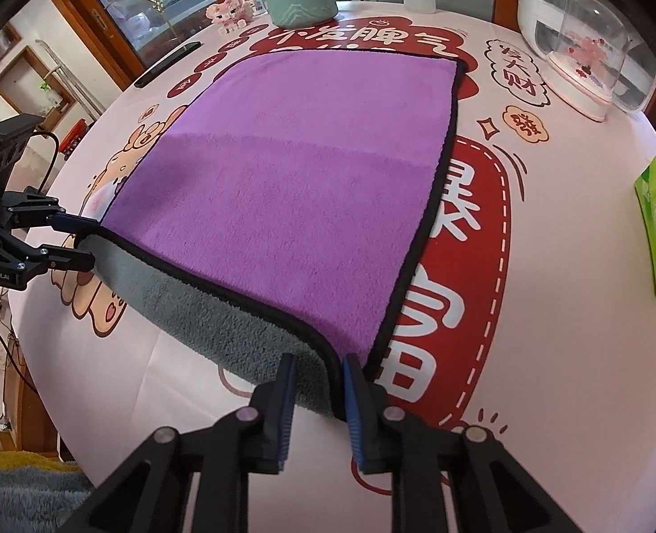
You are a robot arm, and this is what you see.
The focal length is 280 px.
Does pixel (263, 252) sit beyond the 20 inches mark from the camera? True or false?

false

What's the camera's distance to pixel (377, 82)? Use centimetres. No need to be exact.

21

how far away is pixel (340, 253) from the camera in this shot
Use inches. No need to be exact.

6

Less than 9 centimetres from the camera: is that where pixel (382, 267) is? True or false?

false

